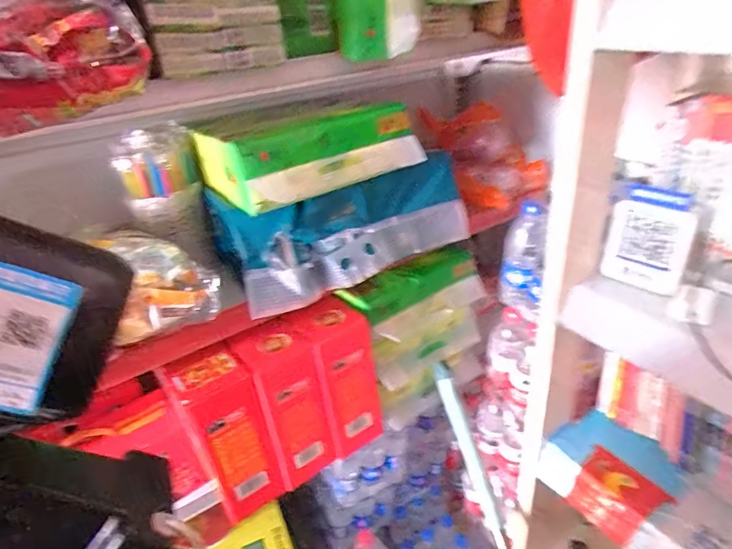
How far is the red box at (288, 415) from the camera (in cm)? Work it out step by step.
Edge pixels: (259, 325), (319, 472)
True size ~ 26.4 cm
Apparent size = sqrt((319 - 259)**2 + (472 - 325)**2) = 159 px
Focal length ~ 480 px
Depth = focal length * true size / apparent size = 480 * 26.4 / 159 = 79.7 cm
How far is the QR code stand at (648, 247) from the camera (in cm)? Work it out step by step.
Edge pixels: (664, 189), (637, 288)
True size ~ 13.5 cm
Apparent size = sqrt((664 - 637)**2 + (288 - 189)**2) = 103 px
Depth = focal length * true size / apparent size = 480 * 13.5 / 103 = 62.9 cm
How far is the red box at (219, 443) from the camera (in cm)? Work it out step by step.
Edge pixels: (192, 354), (268, 502)
True size ~ 26.3 cm
Apparent size = sqrt((268 - 192)**2 + (502 - 354)**2) = 166 px
Depth = focal length * true size / apparent size = 480 * 26.3 / 166 = 76.0 cm
